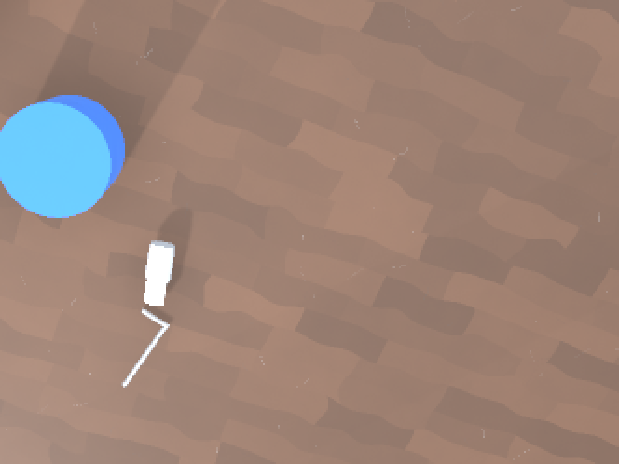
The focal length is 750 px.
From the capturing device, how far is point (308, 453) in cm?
48.4

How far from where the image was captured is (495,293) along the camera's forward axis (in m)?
0.465

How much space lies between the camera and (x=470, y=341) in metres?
0.472

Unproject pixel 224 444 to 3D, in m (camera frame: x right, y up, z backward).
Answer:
(-0.055, -0.139, -0.477)

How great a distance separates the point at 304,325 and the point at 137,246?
113mm

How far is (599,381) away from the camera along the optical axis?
0.486m

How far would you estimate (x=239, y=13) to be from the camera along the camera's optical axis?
41.1 cm

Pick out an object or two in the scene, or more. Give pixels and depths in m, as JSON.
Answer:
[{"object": "plug", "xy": [159, 271], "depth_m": 0.432}, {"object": "cylinder", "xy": [60, 155], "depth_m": 0.375}, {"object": "hex key", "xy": [150, 347], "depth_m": 0.453}]

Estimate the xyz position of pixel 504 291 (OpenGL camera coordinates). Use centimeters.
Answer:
(11.8, -3.7, -46.5)

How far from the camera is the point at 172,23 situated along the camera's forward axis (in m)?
0.409

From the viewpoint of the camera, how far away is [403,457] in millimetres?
490

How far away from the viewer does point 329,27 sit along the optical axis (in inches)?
16.43
